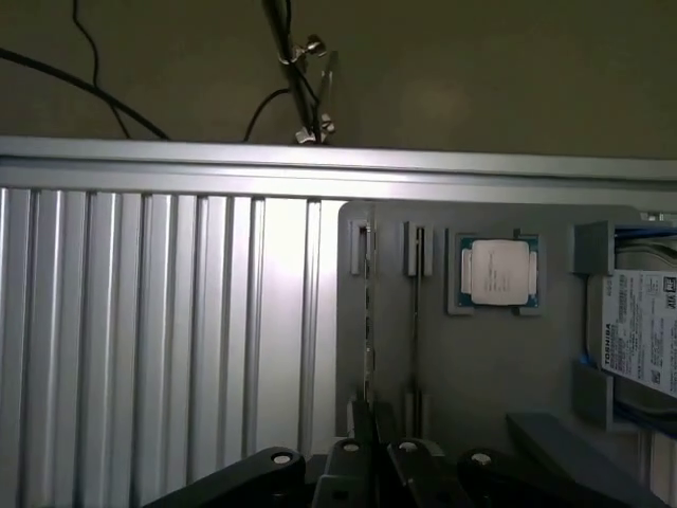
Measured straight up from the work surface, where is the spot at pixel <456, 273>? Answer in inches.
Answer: 0.7 inches
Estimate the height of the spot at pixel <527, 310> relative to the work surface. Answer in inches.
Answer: 0.8 inches
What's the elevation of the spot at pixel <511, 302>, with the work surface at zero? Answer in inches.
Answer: 0.9 inches
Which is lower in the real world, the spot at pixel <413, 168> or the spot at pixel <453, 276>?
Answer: the spot at pixel <413, 168>
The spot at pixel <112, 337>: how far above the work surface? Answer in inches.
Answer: 0.0 inches
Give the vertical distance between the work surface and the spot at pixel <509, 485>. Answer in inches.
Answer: 7.8 inches
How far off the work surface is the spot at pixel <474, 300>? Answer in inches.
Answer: 0.9 inches
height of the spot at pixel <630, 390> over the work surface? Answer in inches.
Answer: 2.3 inches
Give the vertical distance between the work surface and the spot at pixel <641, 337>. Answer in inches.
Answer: 2.6 inches
